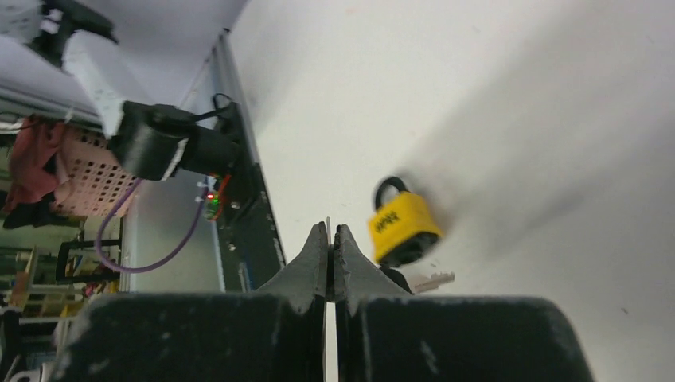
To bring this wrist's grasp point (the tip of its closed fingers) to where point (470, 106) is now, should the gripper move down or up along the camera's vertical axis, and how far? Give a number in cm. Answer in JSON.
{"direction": "up", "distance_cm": 7.7}

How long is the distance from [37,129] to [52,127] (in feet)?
0.121

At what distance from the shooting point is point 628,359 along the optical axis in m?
0.157

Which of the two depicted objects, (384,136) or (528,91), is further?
(384,136)

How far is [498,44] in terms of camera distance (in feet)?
0.774

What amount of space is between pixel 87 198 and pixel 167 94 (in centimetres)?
32.9

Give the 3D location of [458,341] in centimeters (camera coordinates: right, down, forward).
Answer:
(1.1, 1.4, 3.2)

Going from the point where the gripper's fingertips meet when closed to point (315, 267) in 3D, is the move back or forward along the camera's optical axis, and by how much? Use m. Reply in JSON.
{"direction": "back", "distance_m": 0.055}

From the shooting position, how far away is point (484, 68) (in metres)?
0.240

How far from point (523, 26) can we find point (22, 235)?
539.4 centimetres

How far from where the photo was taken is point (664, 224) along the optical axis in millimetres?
157

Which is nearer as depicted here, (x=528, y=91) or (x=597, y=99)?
(x=597, y=99)

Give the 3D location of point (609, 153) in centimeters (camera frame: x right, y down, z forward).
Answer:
(14.3, -2.0, 17.8)

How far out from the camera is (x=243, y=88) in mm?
531

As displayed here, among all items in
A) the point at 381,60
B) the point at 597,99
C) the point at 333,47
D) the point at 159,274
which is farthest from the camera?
the point at 159,274

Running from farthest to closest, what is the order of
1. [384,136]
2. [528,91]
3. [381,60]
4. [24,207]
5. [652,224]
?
[24,207] > [381,60] > [384,136] > [528,91] > [652,224]

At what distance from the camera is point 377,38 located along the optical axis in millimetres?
328

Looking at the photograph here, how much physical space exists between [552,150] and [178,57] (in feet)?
2.267

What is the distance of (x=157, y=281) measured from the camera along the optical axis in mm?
627

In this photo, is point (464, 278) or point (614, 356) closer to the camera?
point (614, 356)

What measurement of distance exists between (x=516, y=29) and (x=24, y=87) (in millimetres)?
798

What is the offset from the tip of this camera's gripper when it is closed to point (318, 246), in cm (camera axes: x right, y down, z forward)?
(-0.4, 0.1, -3.7)

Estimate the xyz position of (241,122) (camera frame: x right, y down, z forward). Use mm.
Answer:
(-134, -100, 490)

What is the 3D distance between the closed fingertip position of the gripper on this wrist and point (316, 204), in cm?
19.5

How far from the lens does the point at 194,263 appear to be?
0.523 m

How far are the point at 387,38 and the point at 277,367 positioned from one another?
0.330 meters

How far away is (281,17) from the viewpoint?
486 millimetres
